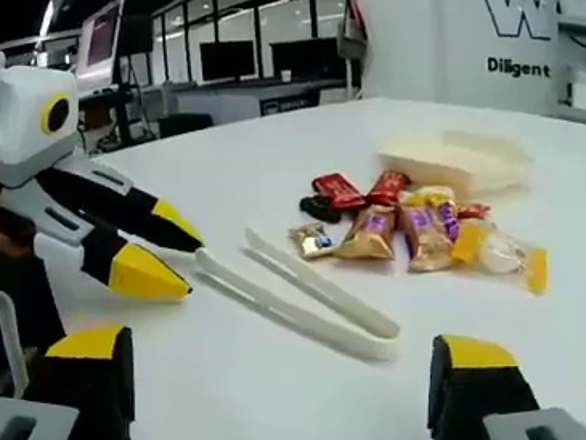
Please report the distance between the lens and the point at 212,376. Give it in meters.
About 0.148m

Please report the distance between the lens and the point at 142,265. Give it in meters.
About 0.182m

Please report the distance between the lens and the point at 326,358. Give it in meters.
About 0.158m

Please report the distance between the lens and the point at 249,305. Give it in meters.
About 0.198m

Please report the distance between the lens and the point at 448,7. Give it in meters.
About 2.116m

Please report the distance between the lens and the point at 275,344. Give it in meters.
About 0.169m

